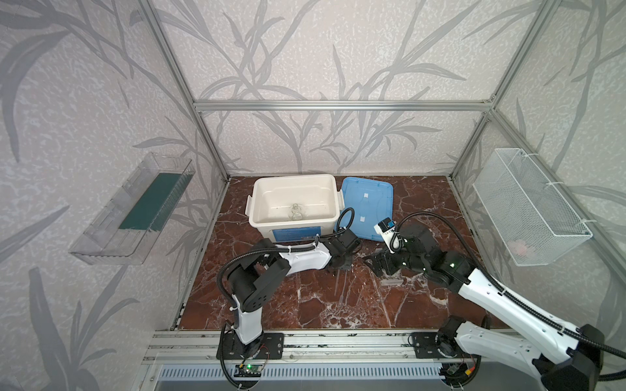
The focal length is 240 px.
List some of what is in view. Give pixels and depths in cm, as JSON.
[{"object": "clear plastic test tube rack", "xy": [392, 280], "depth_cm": 86.4}, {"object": "white plastic storage bin", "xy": [281, 208], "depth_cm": 109.8}, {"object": "blue plastic bin lid", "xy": [346, 220], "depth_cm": 105.1}, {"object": "aluminium frame rail", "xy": [199, 106], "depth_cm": 95.5}]
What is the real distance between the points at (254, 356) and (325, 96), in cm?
93.7
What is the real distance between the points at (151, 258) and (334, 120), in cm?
84.1
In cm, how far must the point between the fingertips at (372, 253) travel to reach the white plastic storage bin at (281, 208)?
50.9
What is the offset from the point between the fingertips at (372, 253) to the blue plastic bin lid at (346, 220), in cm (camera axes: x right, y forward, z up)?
-6.0, 29.5, 7.3
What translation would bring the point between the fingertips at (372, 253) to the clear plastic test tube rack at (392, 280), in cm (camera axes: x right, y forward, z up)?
9.2, 10.8, -12.1
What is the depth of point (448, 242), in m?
1.00
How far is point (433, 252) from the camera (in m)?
0.56
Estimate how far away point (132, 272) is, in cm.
70.0
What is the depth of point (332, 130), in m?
1.08
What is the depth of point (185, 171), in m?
0.74
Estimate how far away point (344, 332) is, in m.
0.79
